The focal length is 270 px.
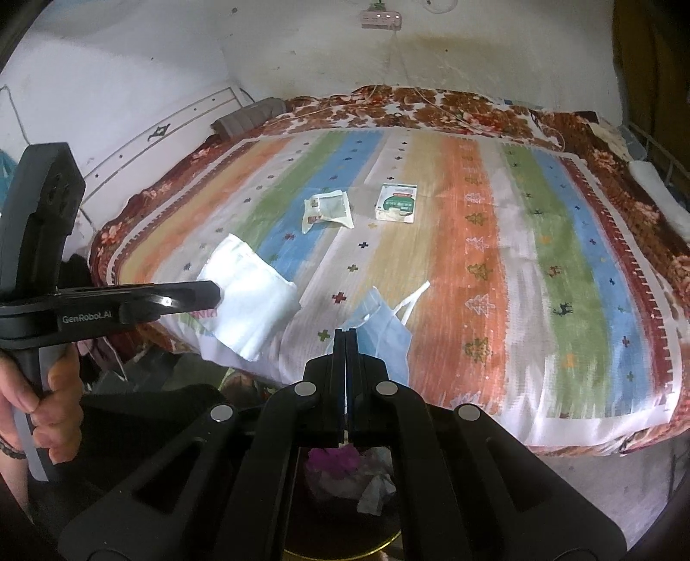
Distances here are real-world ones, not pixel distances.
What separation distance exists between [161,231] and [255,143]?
570 millimetres

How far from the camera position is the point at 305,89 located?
1175 mm

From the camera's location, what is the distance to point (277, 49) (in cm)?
102.1

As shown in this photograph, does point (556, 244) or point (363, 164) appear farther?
point (363, 164)

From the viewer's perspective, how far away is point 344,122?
37.00 inches

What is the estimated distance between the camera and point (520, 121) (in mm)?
734

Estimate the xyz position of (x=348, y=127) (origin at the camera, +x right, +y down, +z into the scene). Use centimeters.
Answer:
(2.3, -54.5, 89.1)

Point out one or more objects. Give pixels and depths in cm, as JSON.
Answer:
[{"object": "bin", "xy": [345, 483], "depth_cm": 39.9}]

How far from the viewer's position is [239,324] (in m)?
0.17

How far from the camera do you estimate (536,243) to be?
1.260ft

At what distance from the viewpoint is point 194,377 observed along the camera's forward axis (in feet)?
2.85

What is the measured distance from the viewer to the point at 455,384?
267 millimetres

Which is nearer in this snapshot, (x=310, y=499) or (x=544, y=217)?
(x=310, y=499)

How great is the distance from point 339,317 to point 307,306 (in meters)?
0.05

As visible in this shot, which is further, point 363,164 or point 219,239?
point 363,164

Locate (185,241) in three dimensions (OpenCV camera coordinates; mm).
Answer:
(-368, -73, 543)

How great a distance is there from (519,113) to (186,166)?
4.663 feet

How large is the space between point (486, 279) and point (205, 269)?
1.180ft
